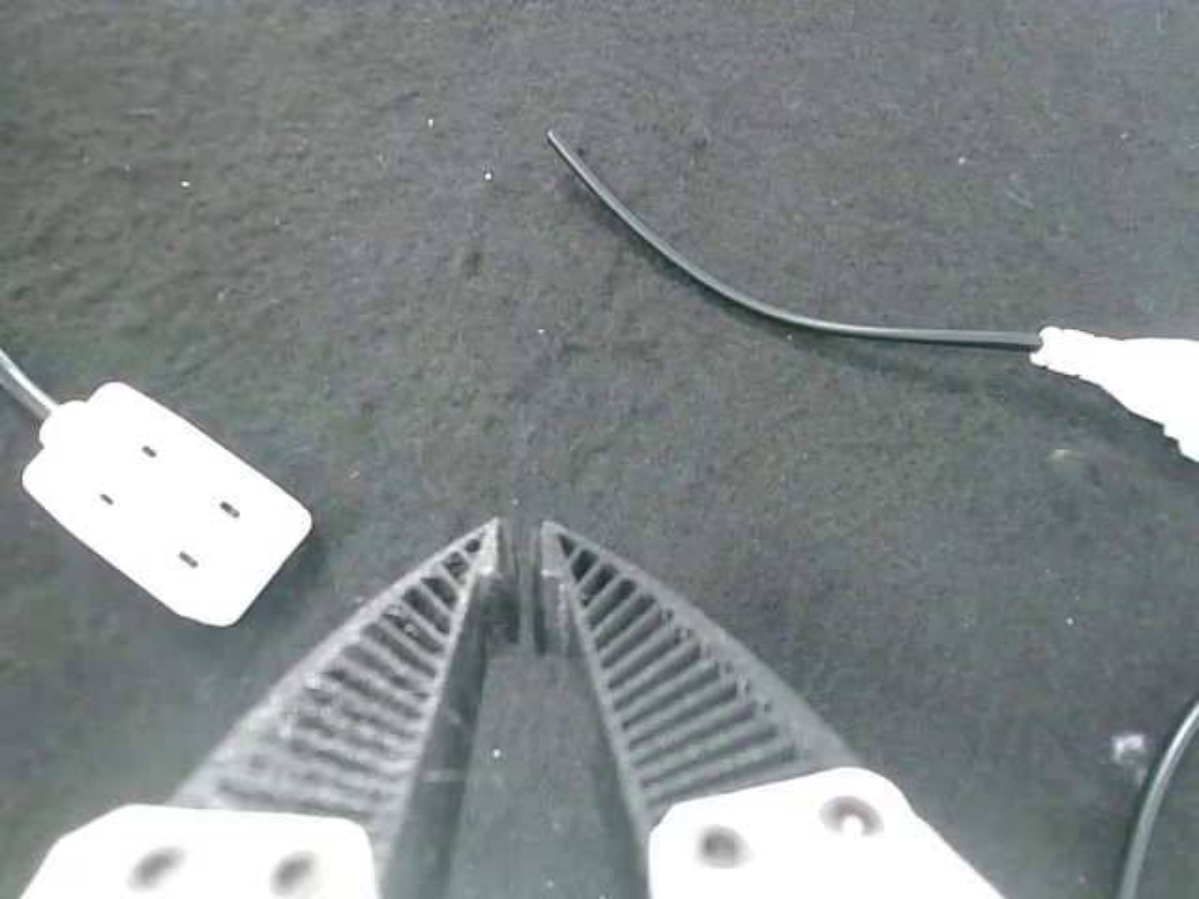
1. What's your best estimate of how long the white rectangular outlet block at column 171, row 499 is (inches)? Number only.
2.2
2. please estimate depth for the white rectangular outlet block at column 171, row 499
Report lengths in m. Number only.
0.164
